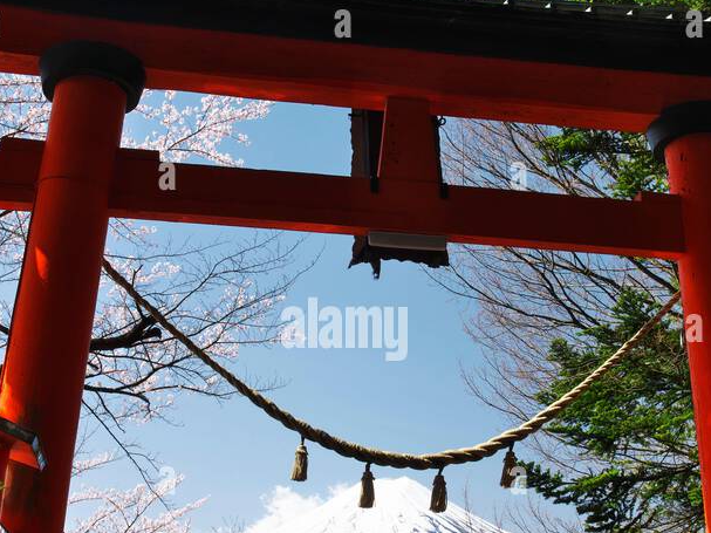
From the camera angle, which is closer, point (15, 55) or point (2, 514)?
point (2, 514)

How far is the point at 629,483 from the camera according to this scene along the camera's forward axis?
987 centimetres

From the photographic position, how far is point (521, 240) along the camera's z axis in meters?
7.27

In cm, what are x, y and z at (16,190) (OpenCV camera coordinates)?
(-255, -56, 674)

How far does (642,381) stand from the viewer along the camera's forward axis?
1028cm

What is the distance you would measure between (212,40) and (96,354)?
5013 mm

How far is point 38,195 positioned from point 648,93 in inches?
200

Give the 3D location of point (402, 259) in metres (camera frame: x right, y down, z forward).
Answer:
(0.38, -0.04, 7.15)

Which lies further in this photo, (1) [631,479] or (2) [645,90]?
(1) [631,479]

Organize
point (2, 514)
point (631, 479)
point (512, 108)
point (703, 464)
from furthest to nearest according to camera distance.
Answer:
point (631, 479), point (512, 108), point (703, 464), point (2, 514)

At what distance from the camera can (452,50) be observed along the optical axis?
7538mm

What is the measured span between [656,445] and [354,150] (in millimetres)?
5244

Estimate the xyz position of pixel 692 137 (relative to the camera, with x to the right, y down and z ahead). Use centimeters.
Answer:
(286, -106, 771)

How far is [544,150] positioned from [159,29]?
6476 millimetres

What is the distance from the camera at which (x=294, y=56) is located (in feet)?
24.6

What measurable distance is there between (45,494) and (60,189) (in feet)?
7.15

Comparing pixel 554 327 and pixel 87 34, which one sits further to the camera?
pixel 554 327

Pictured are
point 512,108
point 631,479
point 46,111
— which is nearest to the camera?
point 512,108

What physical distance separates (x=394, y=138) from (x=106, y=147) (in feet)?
7.64

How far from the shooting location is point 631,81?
7751 millimetres

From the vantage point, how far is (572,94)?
785 cm

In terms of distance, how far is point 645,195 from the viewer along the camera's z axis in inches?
295

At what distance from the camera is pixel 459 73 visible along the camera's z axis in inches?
303
